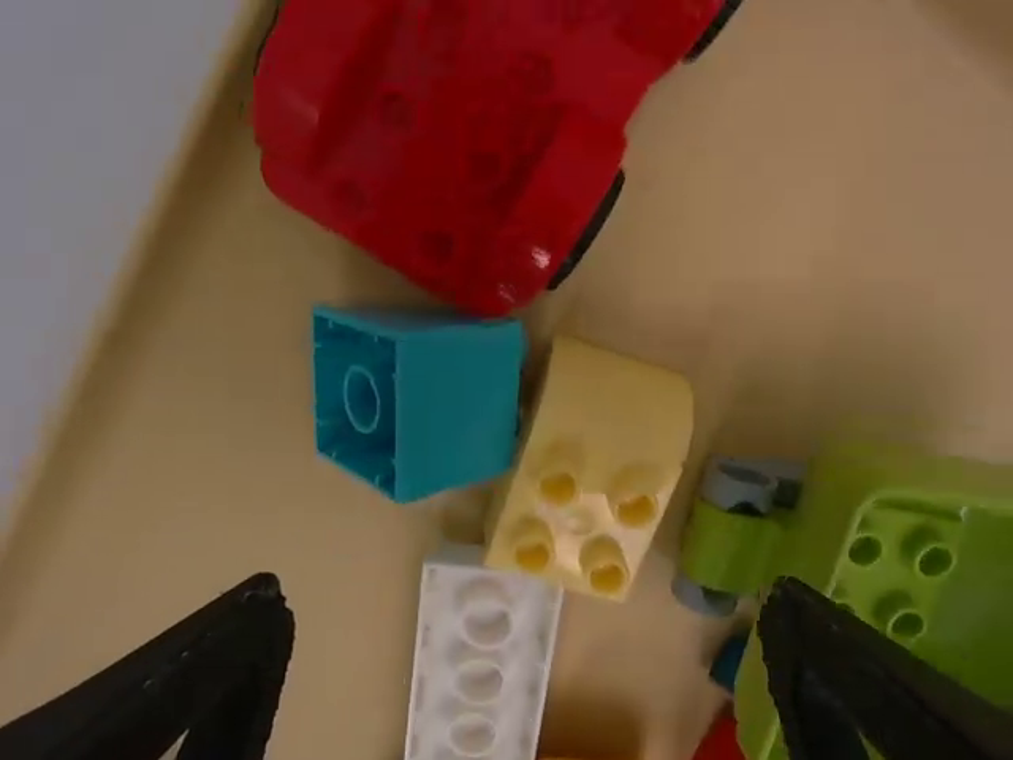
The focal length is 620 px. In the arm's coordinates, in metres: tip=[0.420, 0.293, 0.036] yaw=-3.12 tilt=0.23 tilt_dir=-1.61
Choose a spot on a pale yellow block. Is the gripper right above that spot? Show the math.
Pale yellow block: at (589, 466)
Spot straight below the gripper: (520, 516)
Offset right in the picture ≈ 0.014 m
Offset up in the picture ≈ 0.011 m
Picture right, in the arm's axes = (cos(yaw), sin(yaw)) = (cos(-3.12), sin(-3.12)) = (-1.000, -0.022)
Picture up, in the arm's axes = (-sin(yaw), cos(yaw)) = (0.022, -1.000)
Move = offset right × picture right + offset up × picture up = 0.014 × (-1.000, -0.022) + 0.011 × (0.022, -1.000) = (-0.014, -0.011) m
New position = tip + move = (0.420, 0.293) + (-0.014, -0.011) = (0.406, 0.282) m
Distance to move = √((-0.014)² + (-0.011)²) = 0.018 m
Lined up (within 0.02 m)? 0.018 < 0.02, so yes
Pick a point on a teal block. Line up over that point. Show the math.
Teal block: at (420, 401)
Spot straight below the gripper: (520, 516)
Offset right in the picture ≈ -0.017 m
Offset up in the picture ≈ 0.028 m
Picture right, in the arm's axes = (cos(yaw), sin(yaw)) = (cos(-3.12), sin(-3.12)) = (-1.000, -0.022)
Picture up, in the arm's axes = (-sin(yaw), cos(yaw)) = (0.022, -1.000)
Move = offset right × picture right + offset up × picture up = -0.017 × (-1.000, -0.022) + 0.028 × (0.022, -1.000) = (0.018, -0.028) m
New position = tip + move = (0.420, 0.293) + (0.018, -0.028) = (0.438, 0.265) m
Distance to move = √(0.018² + (-0.028)²) = 0.033 m
Lined up before the move (within 0.02 m)? 0.033 ≥ 0.02, so no
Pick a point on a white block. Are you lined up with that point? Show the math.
White block: at (483, 656)
Spot straight below the gripper: (520, 516)
Offset right in the picture ≈ -0.010 m
Offset up in the picture ≈ -0.043 m
Picture right, in the arm's axes = (cos(yaw), sin(yaw)) = (cos(-3.12), sin(-3.12)) = (-1.000, -0.022)
Picture up, in the arm's axes = (-sin(yaw), cos(yaw)) = (0.022, -1.000)
Move = offset right × picture right + offset up × picture up = -0.010 × (-1.000, -0.022) + (-0.043) × (0.022, -1.000) = (0.009, 0.043) m
New position = tip + move = (0.420, 0.293) + (0.009, 0.043) = (0.429, 0.336) m
Distance to move = √(0.009² + 0.043²) = 0.044 m
Lined up (within 0.02 m)? 0.044 ≥ 0.02, so no
